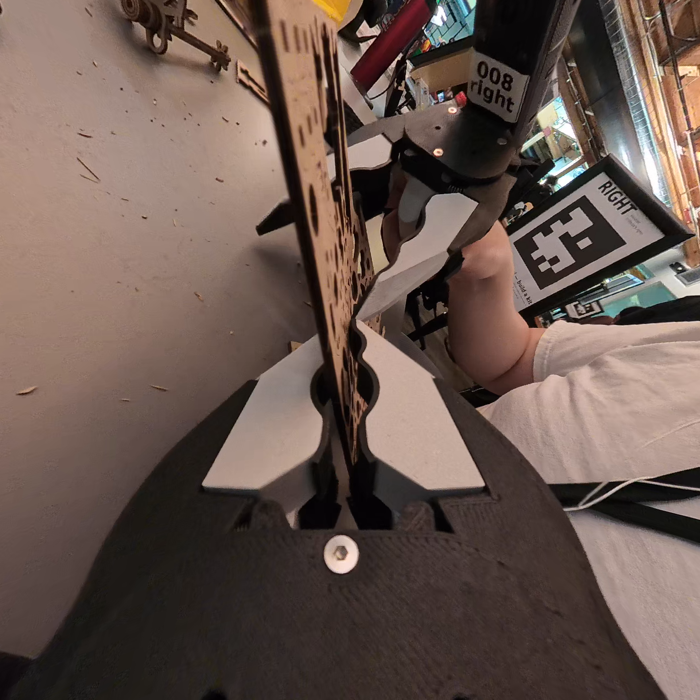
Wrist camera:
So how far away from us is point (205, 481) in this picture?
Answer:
2.6 inches
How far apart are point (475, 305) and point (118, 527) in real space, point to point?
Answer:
14.0 inches
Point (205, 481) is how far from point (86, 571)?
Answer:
2.1 inches
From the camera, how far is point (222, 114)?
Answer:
8.5 inches
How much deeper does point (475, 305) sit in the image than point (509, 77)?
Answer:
7.2 inches
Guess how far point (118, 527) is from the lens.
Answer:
2.3 inches
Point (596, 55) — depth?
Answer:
166.4 inches
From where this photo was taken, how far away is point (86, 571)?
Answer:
3.2 inches
